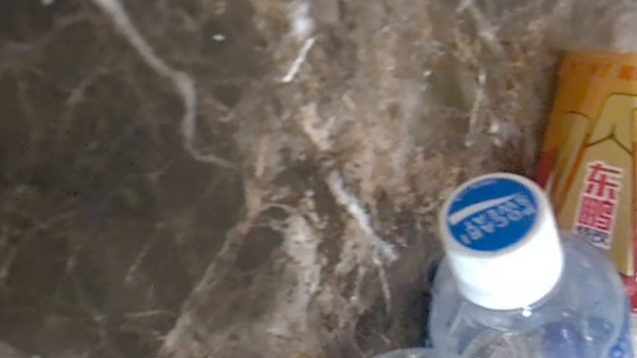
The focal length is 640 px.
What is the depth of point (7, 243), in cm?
10.8
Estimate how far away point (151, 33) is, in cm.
12.0
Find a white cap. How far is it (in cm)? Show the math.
Pixel: (501, 239)
Opposite edges: (446, 255), (556, 228)
Size in the image = sqrt((556 - 446)^2 + (255 - 228)^2) = 113 px
Real size ≈ 2.9 cm
Depth = focal length * real size / size in the image = 640 * 2.9 / 113 = 16.4 cm
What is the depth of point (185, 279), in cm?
14.0
